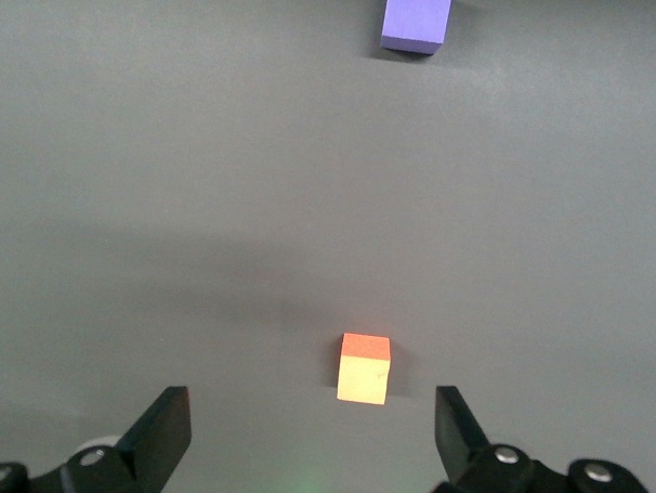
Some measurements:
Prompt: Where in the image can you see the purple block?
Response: (417, 21)

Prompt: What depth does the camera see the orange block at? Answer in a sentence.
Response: In this image, the depth of the orange block is roughly 504 mm.

